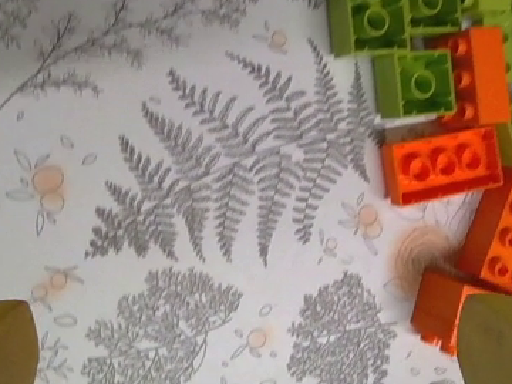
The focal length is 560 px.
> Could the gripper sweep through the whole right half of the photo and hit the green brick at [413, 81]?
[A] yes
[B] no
A
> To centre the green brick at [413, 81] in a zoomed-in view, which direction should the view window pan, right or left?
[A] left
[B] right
B
